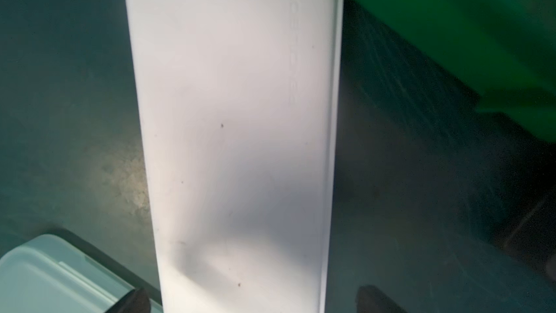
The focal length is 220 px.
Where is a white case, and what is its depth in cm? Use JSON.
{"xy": [236, 56], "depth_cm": 9.3}
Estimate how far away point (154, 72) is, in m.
0.094
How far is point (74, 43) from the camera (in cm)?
12.2
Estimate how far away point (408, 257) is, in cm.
13.7
